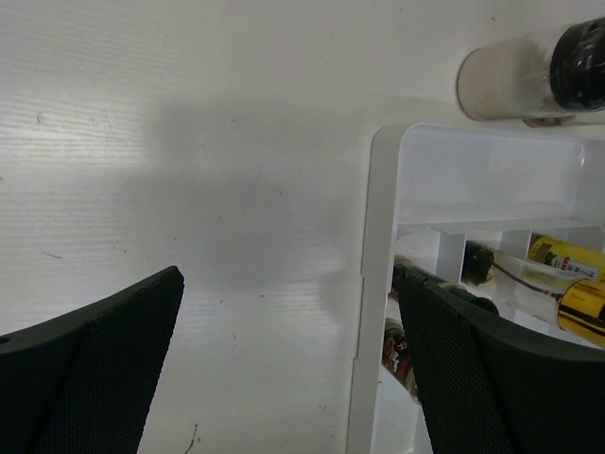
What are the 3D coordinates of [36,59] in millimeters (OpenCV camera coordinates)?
(-161, -104, 222)

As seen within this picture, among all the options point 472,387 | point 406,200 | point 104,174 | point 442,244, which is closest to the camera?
point 472,387

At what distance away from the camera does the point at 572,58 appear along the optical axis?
0.778ft

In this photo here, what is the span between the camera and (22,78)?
8.74 inches

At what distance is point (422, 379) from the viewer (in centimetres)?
11.5

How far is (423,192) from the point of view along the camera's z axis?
0.339 metres

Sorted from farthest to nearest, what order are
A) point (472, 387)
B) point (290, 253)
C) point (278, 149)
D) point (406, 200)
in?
point (406, 200) → point (290, 253) → point (278, 149) → point (472, 387)

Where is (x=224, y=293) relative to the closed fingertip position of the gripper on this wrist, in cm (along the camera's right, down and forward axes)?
(-5.6, 3.4, 14.8)

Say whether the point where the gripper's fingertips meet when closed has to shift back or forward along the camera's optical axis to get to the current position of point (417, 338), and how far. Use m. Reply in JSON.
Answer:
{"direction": "back", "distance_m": 0.030}

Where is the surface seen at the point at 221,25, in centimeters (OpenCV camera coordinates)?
(-5.6, -14.1, 25.3)

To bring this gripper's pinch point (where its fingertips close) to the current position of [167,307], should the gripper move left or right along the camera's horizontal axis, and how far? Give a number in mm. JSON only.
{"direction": "left", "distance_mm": 42}

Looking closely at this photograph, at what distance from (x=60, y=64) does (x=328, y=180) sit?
0.650ft

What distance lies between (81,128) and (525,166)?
0.394 m

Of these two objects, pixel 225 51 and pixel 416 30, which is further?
pixel 416 30

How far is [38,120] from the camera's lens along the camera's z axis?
0.230 meters

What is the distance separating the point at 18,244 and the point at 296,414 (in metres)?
0.268

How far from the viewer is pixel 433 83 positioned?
1.048 ft

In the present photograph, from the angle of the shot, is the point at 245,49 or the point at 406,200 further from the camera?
the point at 406,200

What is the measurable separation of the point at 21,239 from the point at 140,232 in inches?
2.86

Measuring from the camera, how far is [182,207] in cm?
27.2

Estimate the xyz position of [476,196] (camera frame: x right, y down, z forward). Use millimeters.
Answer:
(171, -33, 362)

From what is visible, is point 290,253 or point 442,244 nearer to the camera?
point 290,253

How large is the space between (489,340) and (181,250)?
0.240 m

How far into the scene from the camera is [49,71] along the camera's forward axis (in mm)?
226

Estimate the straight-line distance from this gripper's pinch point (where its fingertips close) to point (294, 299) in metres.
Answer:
0.177

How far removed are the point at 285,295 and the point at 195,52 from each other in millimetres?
198

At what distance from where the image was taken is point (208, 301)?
29.5 cm
